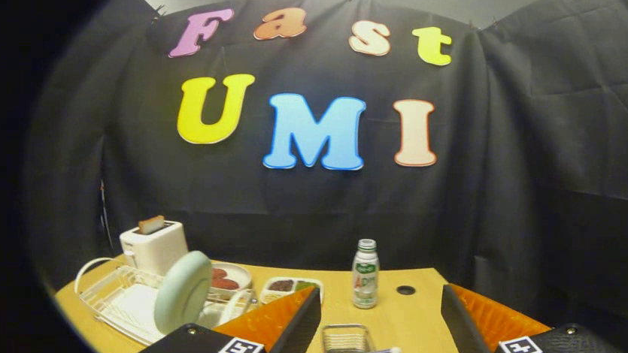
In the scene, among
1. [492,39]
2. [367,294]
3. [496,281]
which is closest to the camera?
[367,294]

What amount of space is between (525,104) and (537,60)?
230 millimetres

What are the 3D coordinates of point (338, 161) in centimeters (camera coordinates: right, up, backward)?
(8.3, 6.2, -86.2)

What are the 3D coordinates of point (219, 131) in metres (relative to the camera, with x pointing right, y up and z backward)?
(-0.356, 0.191, -0.854)

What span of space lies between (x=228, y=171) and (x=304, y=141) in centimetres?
29.7

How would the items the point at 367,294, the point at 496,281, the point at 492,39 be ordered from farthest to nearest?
the point at 492,39, the point at 496,281, the point at 367,294

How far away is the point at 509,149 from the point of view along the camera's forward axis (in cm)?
68.4

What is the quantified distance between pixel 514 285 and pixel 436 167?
0.604 meters

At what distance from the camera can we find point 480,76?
0.818m

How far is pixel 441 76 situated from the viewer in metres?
0.870

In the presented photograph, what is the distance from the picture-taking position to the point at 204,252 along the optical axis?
0.842 m

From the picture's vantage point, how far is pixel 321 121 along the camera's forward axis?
2.822ft

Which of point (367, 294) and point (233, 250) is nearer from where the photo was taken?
point (367, 294)

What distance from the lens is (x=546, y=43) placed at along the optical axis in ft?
1.508

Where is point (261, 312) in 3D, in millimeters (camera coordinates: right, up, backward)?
(-34, -80, -110)

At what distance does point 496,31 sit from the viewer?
70.9cm

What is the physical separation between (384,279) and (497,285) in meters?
0.460

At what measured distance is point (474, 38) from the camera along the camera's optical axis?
834mm

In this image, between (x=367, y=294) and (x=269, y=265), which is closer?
(x=367, y=294)

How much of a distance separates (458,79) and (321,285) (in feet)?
3.453

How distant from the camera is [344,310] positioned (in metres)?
0.504

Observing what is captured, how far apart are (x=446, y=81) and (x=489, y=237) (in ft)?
2.539
